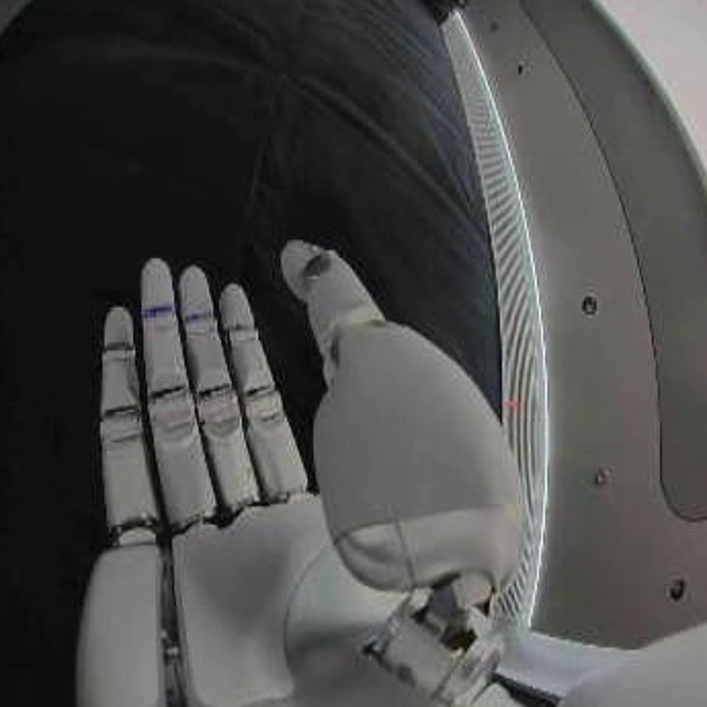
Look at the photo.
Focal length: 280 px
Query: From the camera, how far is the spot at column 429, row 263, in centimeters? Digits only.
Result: 108.1
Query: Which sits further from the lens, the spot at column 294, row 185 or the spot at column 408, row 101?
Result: spot at column 408, row 101
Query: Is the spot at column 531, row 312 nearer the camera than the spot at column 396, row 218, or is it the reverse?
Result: spot at column 396, row 218
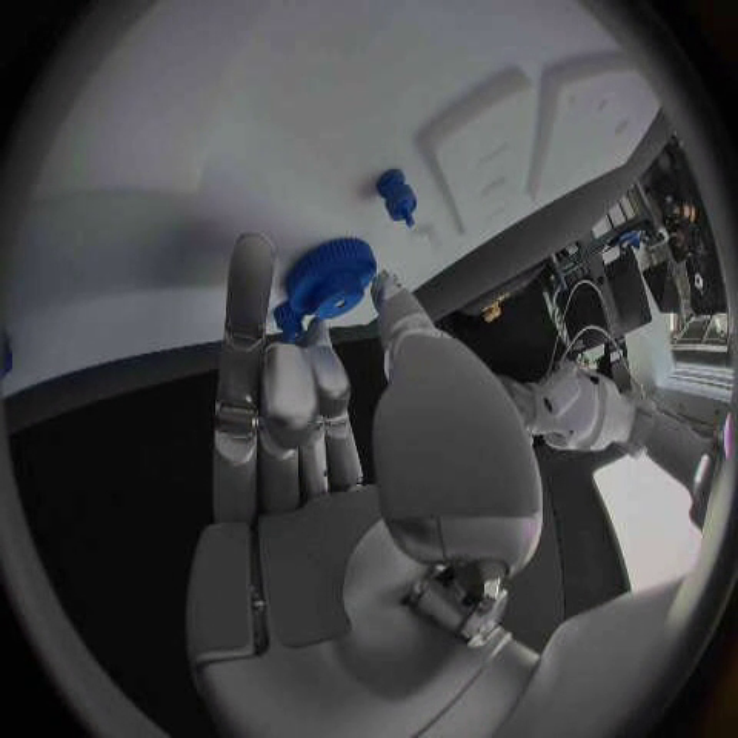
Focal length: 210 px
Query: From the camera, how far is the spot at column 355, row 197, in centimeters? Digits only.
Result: 7.9
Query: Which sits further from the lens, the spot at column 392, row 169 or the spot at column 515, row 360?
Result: spot at column 515, row 360
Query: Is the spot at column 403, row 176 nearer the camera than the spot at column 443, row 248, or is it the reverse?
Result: spot at column 403, row 176
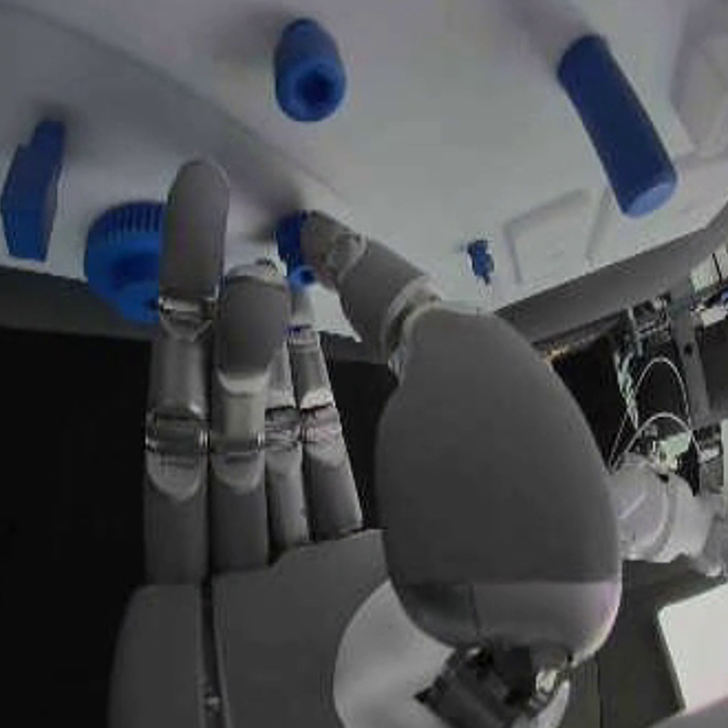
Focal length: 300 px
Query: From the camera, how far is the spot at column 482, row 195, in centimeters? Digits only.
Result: 11.5
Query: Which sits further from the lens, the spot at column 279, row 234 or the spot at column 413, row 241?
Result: spot at column 413, row 241
